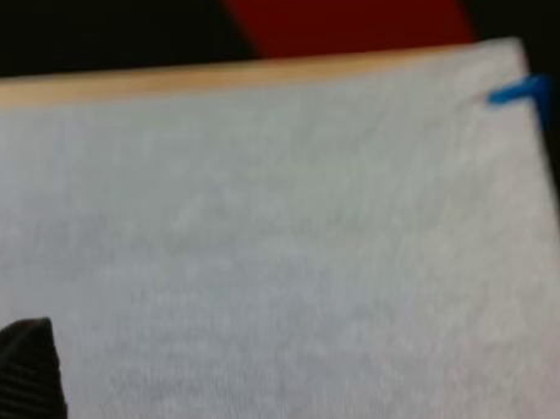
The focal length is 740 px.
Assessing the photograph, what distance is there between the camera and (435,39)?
41.35 inches

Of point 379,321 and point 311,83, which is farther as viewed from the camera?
point 311,83

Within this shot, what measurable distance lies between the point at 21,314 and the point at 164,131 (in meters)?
0.22

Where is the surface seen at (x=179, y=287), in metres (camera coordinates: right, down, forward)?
(-0.079, 0.062, 0.589)

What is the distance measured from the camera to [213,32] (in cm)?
106.3

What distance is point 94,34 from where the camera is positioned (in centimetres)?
106.8

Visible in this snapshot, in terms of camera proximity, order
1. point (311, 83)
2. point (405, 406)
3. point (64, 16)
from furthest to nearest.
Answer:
point (64, 16), point (311, 83), point (405, 406)

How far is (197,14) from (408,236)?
582 millimetres

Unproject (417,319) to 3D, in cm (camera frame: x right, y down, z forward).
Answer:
(10.0, 8.0, 54.3)

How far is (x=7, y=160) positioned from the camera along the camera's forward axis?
2.323 feet

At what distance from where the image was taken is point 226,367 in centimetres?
53.8

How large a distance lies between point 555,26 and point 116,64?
623mm

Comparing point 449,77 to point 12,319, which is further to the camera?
point 449,77

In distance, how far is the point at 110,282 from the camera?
0.60 m

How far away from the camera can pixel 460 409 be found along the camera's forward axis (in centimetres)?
49.6

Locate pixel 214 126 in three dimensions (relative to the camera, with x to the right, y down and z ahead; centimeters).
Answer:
(-6.2, -7.9, 70.2)

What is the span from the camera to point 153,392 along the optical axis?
1.749ft

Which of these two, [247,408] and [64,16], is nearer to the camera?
[247,408]

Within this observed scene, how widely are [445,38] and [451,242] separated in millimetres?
545

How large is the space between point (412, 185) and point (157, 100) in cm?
27.2

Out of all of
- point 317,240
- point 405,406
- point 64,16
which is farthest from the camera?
point 64,16

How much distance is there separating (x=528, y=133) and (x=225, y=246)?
28.1cm

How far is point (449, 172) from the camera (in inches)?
24.74
